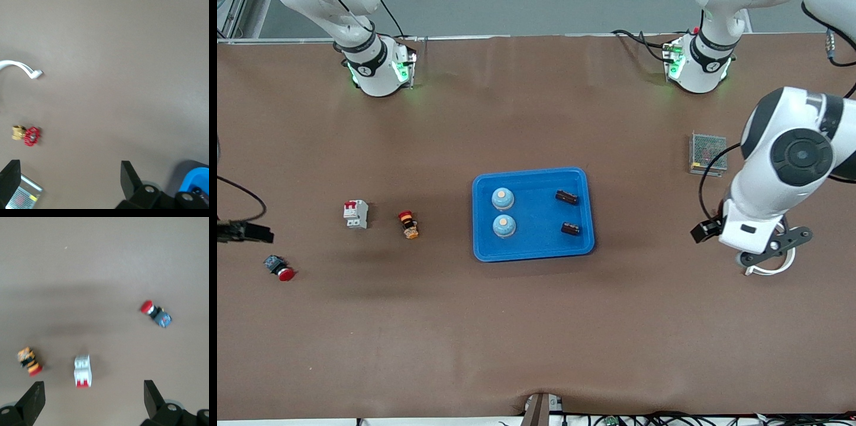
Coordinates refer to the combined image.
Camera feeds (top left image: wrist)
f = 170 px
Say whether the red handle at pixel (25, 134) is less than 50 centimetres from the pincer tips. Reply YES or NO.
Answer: YES.
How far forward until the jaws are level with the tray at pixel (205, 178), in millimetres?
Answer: I'd say 224 millimetres.
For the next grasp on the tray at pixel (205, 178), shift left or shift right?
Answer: I'd say right.
